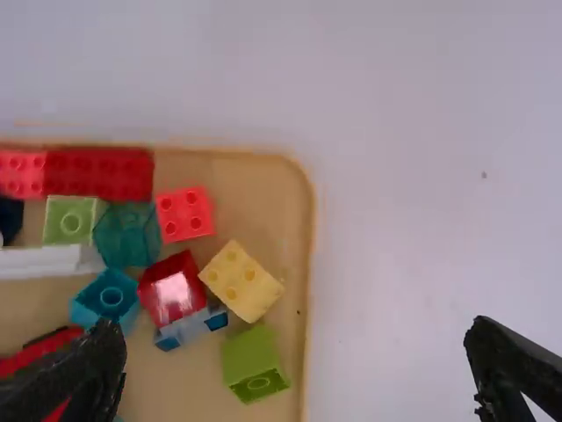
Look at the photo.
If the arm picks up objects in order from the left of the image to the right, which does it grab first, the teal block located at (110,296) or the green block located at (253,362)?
the teal block
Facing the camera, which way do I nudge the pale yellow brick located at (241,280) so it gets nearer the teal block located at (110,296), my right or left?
right
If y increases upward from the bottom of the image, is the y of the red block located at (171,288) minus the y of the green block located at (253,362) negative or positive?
positive
